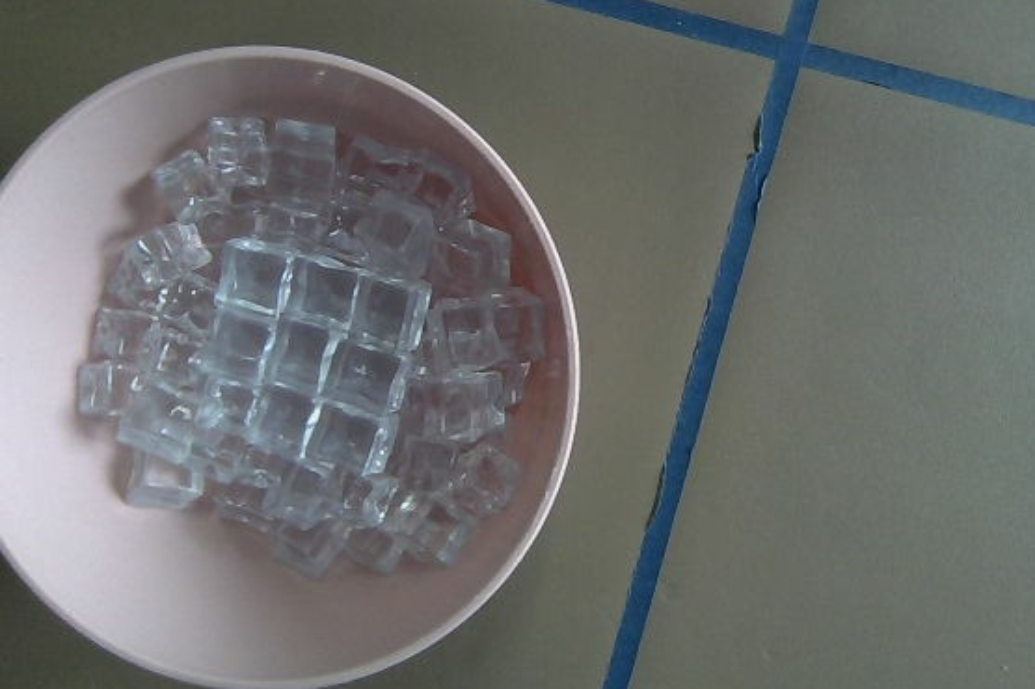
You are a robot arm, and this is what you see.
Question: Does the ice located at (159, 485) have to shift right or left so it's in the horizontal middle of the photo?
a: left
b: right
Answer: b

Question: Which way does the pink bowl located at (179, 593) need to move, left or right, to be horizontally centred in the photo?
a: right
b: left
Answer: a

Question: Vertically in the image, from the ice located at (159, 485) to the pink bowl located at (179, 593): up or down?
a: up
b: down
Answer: b

